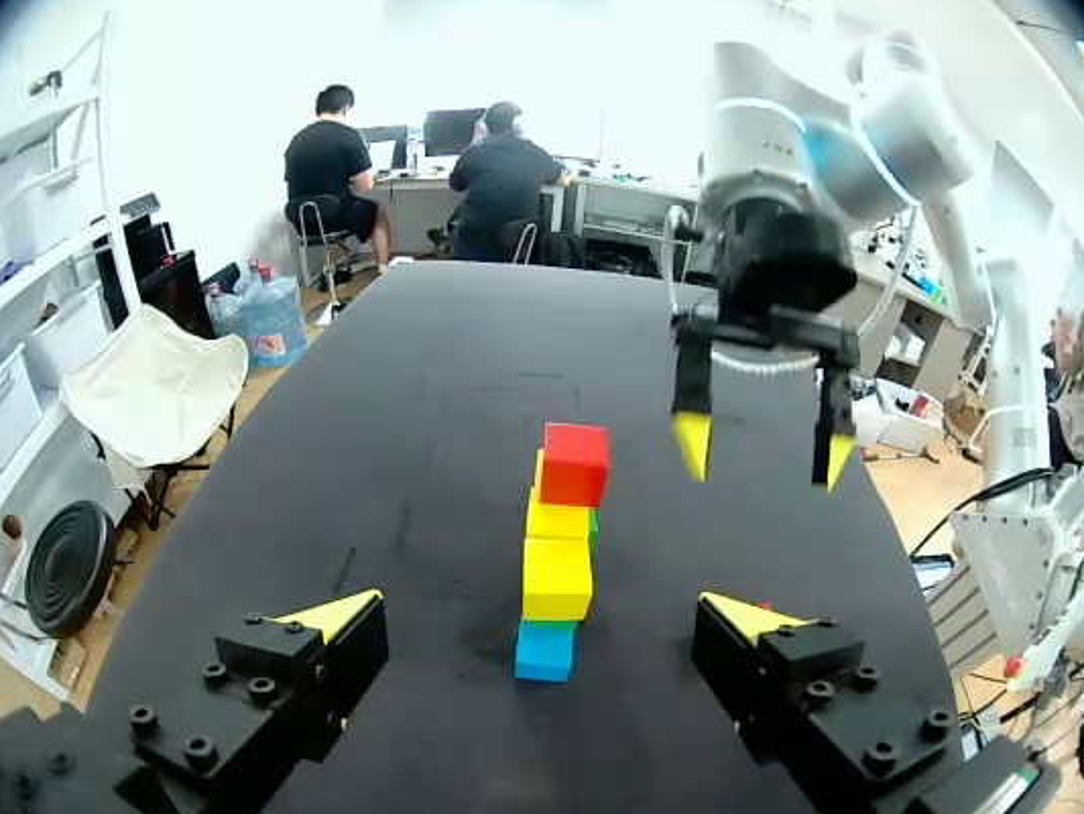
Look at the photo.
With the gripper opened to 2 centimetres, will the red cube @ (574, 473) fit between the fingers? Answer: No.
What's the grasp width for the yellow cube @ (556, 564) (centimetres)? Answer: 3.0 centimetres.
